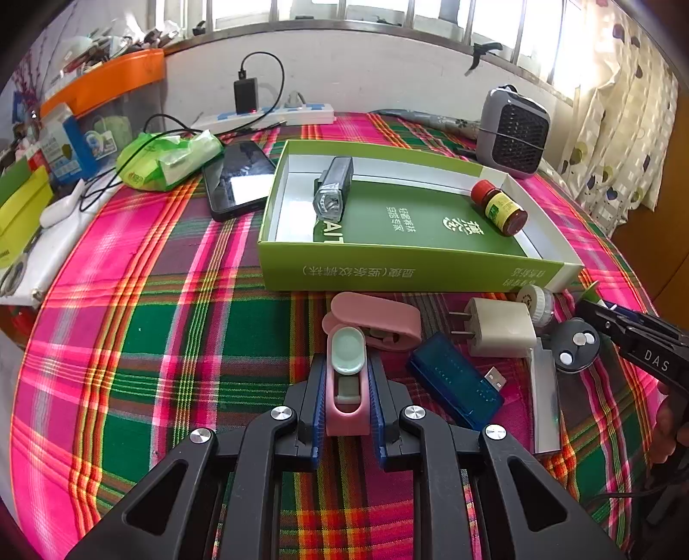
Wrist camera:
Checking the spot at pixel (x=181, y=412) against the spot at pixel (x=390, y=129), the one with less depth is the spot at pixel (x=181, y=412).
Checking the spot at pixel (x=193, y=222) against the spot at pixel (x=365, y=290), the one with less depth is the spot at pixel (x=365, y=290).
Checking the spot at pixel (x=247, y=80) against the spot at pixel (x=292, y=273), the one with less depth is the spot at pixel (x=292, y=273).
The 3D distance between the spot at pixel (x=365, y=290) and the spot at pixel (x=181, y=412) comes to 5 in.
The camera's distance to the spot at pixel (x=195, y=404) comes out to 4 in.
